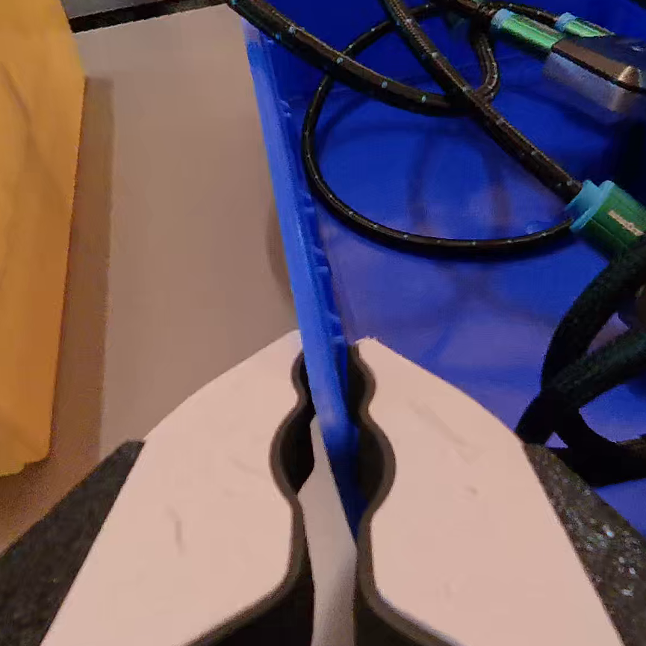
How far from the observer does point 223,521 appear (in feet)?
0.254

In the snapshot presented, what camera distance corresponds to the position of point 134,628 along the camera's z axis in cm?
6.4

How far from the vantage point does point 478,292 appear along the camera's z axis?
9.38 inches

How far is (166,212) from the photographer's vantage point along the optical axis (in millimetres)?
300

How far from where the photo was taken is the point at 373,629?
68mm

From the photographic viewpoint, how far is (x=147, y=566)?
0.234 feet

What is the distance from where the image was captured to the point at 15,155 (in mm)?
238

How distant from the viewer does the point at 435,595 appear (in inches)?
2.63

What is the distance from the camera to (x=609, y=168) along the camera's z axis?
26.8cm
